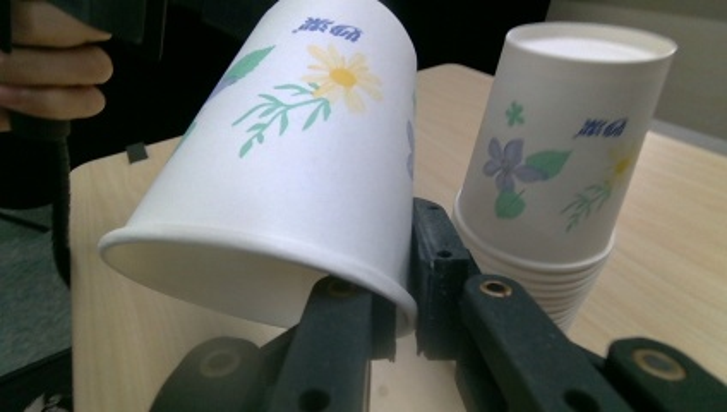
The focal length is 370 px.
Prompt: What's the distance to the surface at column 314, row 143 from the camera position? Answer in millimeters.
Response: 76 millimeters

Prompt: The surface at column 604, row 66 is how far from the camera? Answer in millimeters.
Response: 112 millimeters

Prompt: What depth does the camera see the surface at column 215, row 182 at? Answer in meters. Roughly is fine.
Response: 0.07 meters

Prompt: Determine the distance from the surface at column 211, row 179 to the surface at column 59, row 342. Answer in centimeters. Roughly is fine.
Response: 124 centimeters

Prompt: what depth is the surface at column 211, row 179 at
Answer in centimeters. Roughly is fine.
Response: 7 centimeters

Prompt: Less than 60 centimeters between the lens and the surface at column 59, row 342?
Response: no

